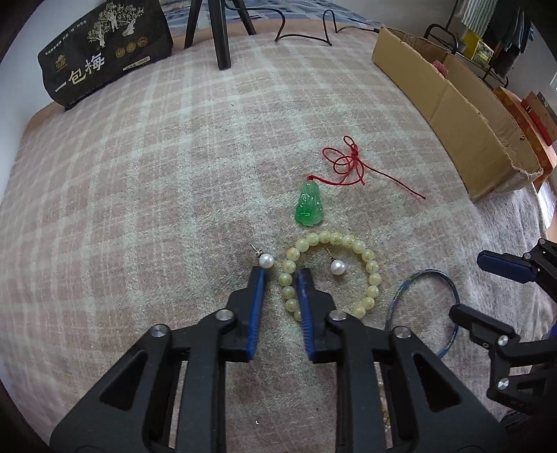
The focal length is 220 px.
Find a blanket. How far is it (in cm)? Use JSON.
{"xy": [139, 209], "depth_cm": 13.0}
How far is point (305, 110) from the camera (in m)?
0.172
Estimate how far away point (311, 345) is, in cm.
6.7
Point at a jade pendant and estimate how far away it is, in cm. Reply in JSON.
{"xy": [309, 205], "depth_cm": 13.4}
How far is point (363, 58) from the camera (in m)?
0.236
